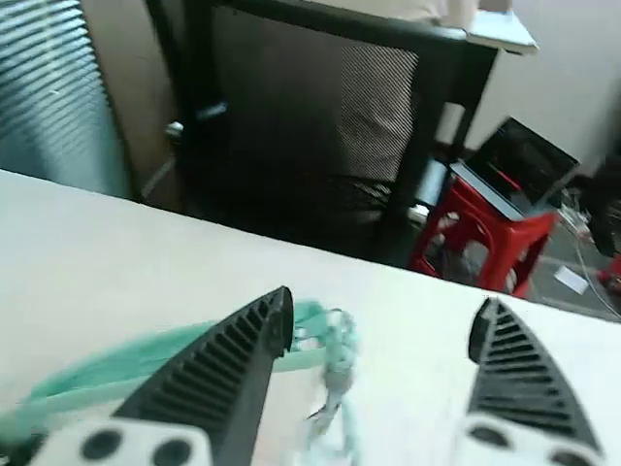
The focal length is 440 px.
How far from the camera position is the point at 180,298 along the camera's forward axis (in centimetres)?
44.6

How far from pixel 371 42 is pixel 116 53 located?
2.822ft

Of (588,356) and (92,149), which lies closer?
(588,356)

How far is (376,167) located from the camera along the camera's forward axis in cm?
81.9

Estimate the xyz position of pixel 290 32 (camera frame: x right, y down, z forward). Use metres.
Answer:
(-0.047, -0.306, 0.669)

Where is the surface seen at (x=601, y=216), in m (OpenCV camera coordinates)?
(1.288, -0.079, 2.023)

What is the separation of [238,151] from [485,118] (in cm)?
176.1

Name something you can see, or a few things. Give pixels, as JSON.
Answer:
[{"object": "red stool", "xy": [500, 254]}]

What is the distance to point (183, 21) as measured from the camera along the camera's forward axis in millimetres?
700

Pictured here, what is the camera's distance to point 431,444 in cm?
37.8

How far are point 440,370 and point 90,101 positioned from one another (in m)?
1.120

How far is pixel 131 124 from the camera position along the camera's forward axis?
132.5 centimetres

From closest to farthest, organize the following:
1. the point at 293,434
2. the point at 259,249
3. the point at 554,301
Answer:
the point at 293,434 < the point at 259,249 < the point at 554,301

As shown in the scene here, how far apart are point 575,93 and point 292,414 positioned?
226.7 centimetres

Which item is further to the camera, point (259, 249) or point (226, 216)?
point (226, 216)

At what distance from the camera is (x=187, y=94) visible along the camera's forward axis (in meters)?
0.782

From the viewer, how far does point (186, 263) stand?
481 mm

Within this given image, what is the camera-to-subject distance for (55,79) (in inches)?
40.67
